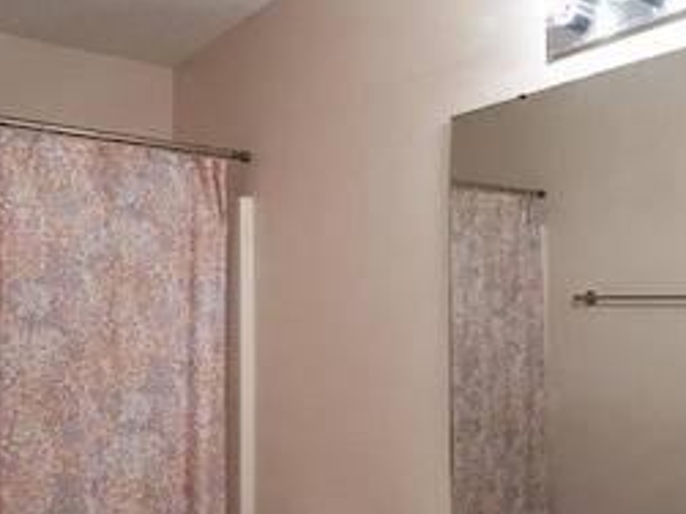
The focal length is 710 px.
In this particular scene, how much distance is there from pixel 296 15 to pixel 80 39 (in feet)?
3.07

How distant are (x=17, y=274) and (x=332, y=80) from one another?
1.01 m

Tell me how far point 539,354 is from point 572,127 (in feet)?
1.44

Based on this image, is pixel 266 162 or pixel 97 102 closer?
pixel 266 162

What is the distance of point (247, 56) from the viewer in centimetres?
245

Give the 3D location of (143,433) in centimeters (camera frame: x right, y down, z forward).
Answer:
(-59, 54, 215)

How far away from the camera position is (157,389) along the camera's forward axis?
2195 mm

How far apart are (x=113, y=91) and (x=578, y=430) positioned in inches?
88.2

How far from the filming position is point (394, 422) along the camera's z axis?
1706mm

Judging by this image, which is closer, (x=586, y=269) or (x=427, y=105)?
(x=586, y=269)

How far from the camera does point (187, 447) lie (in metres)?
2.22

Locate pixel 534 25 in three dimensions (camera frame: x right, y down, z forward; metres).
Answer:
(0.38, -0.44, 1.42)

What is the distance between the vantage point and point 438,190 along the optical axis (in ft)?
5.36

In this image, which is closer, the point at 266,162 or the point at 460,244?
the point at 460,244

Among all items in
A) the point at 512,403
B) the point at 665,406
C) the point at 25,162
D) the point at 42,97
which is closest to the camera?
the point at 665,406

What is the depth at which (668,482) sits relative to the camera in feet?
3.70

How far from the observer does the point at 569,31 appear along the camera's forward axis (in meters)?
1.34

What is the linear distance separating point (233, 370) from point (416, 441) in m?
0.91

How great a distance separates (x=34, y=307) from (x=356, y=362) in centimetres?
91

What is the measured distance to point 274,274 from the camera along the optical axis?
2260 mm

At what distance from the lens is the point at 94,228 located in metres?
2.16

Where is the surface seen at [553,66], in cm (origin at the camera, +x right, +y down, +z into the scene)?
(41, -36, 138)

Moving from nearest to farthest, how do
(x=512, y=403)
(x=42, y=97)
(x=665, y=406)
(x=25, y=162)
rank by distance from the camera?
(x=665, y=406)
(x=512, y=403)
(x=25, y=162)
(x=42, y=97)
